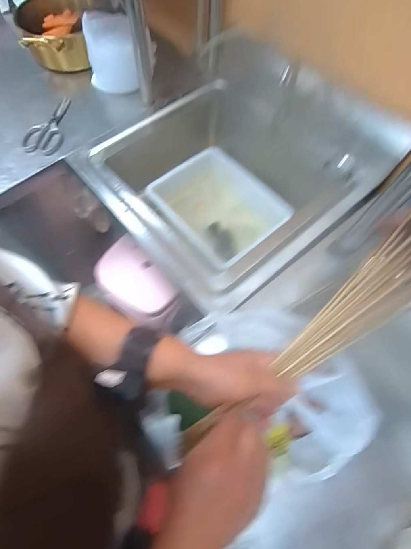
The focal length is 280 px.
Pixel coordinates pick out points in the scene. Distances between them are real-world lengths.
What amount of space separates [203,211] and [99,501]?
776 mm

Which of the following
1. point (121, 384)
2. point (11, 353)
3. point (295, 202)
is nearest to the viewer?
point (11, 353)

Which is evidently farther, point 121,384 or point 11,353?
point 121,384

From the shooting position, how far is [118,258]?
0.96m

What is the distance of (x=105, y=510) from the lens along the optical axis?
1.139ft

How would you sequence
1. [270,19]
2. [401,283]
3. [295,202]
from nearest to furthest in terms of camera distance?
[401,283]
[295,202]
[270,19]

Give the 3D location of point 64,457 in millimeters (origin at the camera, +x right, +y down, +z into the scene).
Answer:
(-199, 257, 371)

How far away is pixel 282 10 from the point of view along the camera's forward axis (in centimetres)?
100.9

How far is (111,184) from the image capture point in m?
0.70

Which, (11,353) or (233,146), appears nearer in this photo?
(11,353)

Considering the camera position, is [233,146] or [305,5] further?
[305,5]

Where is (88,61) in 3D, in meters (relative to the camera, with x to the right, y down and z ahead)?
(-0.367, -0.660, 0.857)

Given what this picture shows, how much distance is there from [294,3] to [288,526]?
144.2 cm

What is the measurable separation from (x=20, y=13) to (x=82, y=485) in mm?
1441

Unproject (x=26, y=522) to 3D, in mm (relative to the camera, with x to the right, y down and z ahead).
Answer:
(-219, 303, 318)

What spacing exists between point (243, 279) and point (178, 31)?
0.95 meters

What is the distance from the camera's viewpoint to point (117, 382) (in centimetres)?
27.0

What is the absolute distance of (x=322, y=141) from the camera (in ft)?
2.48

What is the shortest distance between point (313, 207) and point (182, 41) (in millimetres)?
844

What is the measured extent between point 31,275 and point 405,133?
0.79 meters

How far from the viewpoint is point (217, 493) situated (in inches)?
9.07

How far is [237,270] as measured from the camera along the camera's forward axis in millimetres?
612

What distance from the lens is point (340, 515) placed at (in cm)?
43.2
